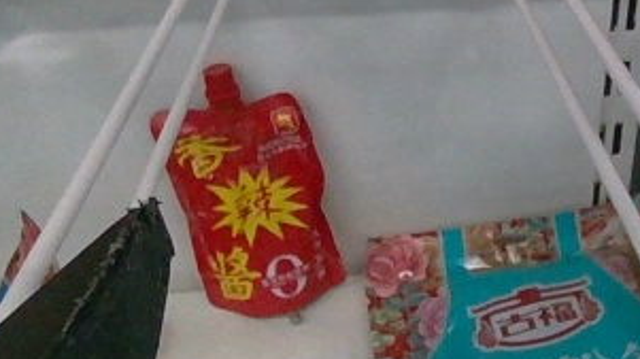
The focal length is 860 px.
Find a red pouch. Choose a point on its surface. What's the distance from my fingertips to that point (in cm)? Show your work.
Where the fingertips would meet: pixel (513, 246), depth ≈ 10.0 cm
Red pouch: pixel (245, 168), depth ≈ 52.7 cm
Ahead = object depth - fingertip depth = 52.7 - 10.0 = 42.7 cm
Right of the fingertips ≈ -12.8 cm
Down from the fingertips ≈ 4.8 cm
Total distance = sqrt(ahead^2 + right^2 + down^2) = sqrt(42.7^2 + (-12.8)^2 + 4.8^2) = 44.8 cm
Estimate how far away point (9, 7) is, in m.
0.46
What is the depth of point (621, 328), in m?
0.49
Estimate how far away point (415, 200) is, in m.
0.57
